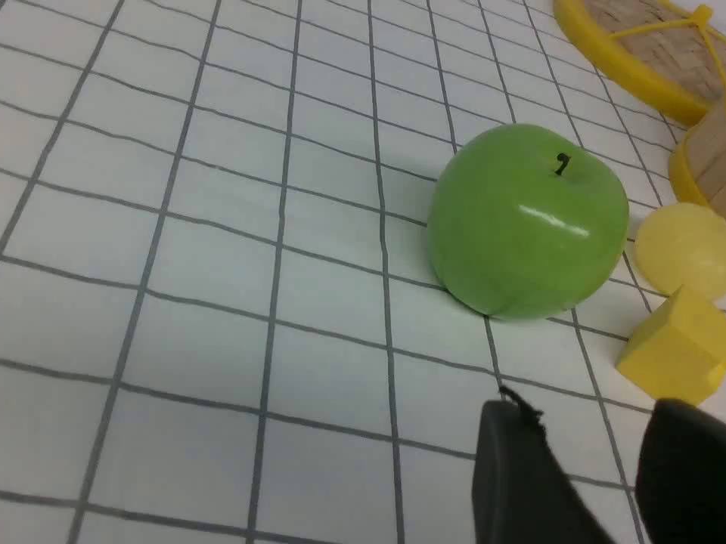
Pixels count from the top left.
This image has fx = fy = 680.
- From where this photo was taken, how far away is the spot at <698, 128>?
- 18.0 inches
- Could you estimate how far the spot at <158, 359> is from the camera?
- 8.5 inches
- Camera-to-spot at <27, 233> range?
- 8.9 inches
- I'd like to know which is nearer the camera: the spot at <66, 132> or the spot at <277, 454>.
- the spot at <277, 454>
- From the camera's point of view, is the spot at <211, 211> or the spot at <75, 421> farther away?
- the spot at <211, 211>
